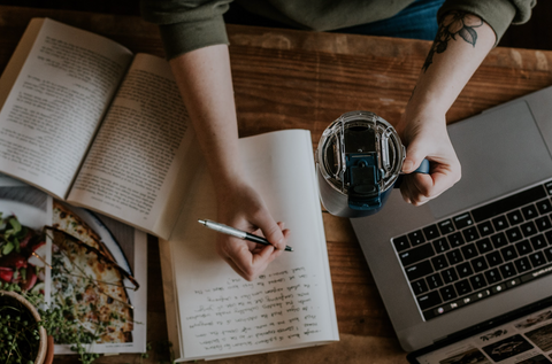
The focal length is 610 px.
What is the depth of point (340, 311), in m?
0.785
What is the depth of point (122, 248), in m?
0.792
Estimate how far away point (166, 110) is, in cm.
81.5
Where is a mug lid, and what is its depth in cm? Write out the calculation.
Pixel: (360, 154)
Opposite edges: (320, 139), (400, 170)
Size in the image = sqrt((400 - 320)**2 + (170 - 139)**2) = 86 px
Actual size ~ 8.1 cm
Distance from the camera = focal length * actual size / size in the image = 610 * 8.1 / 86 = 57.5 cm
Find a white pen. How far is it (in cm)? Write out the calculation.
Pixel: (237, 233)
Opposite edges: (198, 221), (292, 250)
Size in the image = sqrt((292 - 198)**2 + (250 - 221)**2) = 98 px
Actual size ~ 11.3 cm
Distance from the camera = focal length * actual size / size in the image = 610 * 11.3 / 98 = 70.3 cm
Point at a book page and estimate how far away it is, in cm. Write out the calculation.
Pixel: (285, 279)
Opposite edges: (230, 355), (290, 130)
Size in the image = sqrt((290 - 230)**2 + (355 - 130)**2) = 233 px
Actual size ~ 29.2 cm
Distance from the camera = focal length * actual size / size in the image = 610 * 29.2 / 233 = 76.4 cm
